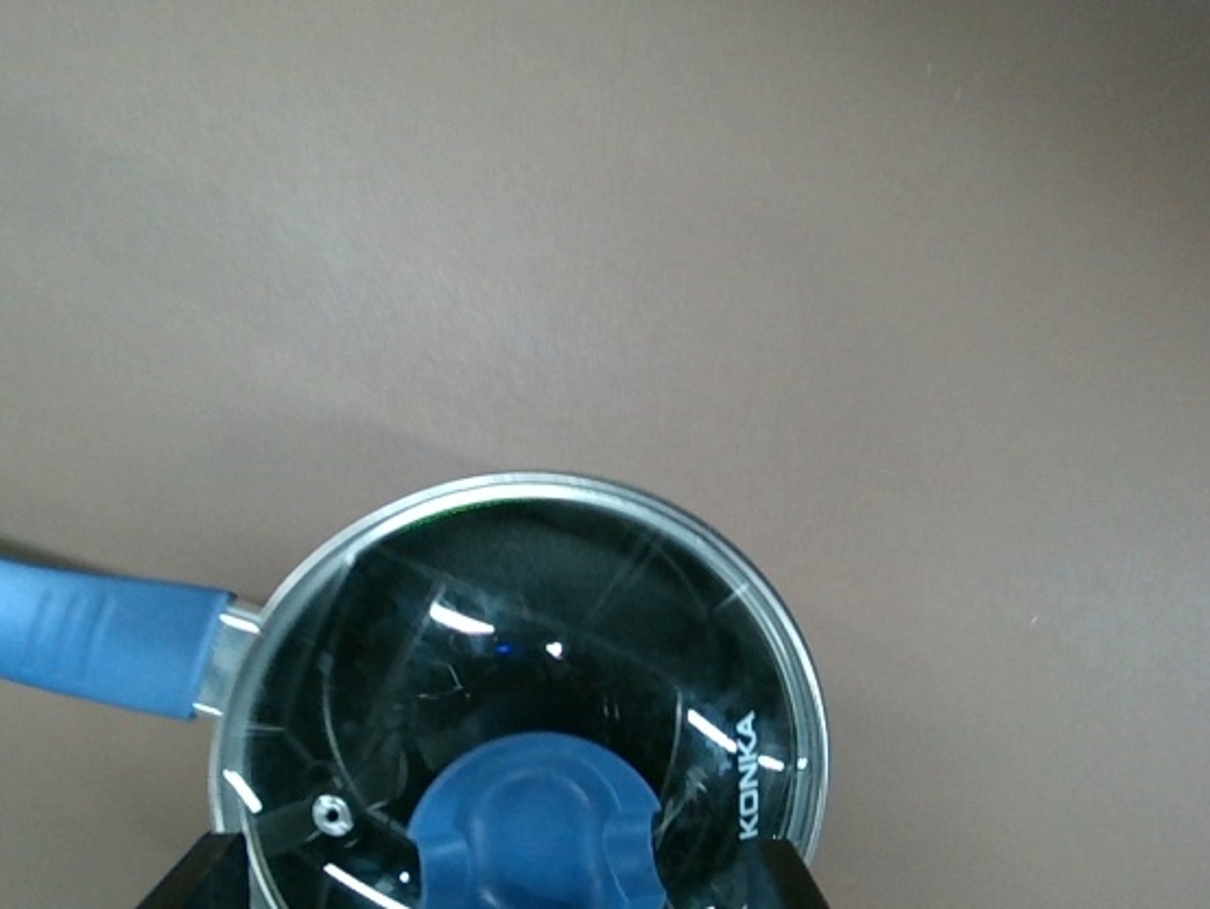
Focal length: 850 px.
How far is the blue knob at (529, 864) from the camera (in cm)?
19.3
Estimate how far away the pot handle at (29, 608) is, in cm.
22.7
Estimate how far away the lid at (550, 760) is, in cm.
24.0
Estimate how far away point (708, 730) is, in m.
0.241
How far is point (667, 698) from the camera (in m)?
0.240
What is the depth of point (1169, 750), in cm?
35.0
